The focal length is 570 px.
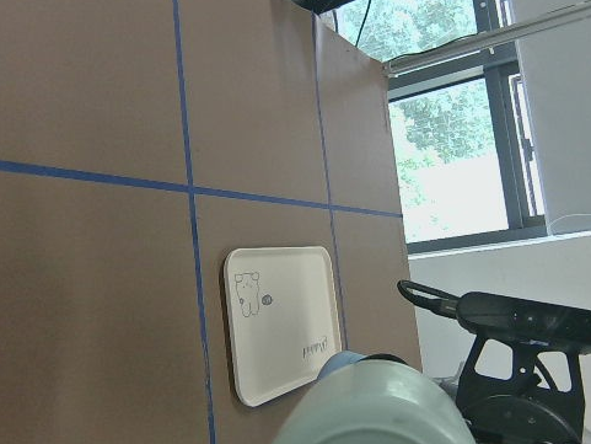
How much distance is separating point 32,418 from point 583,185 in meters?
2.146

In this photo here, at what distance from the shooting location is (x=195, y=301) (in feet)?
2.451

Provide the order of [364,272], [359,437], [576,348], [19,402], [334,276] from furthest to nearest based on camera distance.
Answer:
[364,272]
[334,276]
[19,402]
[576,348]
[359,437]

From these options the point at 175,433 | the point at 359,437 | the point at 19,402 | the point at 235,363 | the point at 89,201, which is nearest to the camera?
the point at 359,437

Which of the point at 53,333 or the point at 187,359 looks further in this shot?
the point at 187,359

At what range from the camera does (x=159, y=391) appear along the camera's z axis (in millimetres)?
674

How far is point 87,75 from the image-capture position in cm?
65.1

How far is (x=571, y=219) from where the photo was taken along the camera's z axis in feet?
7.189

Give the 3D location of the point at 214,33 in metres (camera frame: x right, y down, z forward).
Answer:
(-0.121, -0.282, 0.863)

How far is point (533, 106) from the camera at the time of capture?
89.01 inches

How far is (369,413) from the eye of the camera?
163mm

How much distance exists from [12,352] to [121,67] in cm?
34.7

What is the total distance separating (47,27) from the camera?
61.4cm

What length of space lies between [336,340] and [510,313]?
2.377 feet

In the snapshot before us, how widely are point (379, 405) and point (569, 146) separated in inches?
90.89

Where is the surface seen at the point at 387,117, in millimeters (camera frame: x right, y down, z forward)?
(234, -265, 1437)

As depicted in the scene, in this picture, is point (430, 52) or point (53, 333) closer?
point (53, 333)

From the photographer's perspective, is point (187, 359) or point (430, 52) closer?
point (187, 359)

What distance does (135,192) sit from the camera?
2.251 ft

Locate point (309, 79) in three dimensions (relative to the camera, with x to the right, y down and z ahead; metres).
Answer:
(0.026, -0.275, 1.101)

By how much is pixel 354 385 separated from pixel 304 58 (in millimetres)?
986

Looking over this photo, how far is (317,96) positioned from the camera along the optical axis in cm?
112.2

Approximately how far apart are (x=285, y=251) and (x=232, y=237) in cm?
13.5
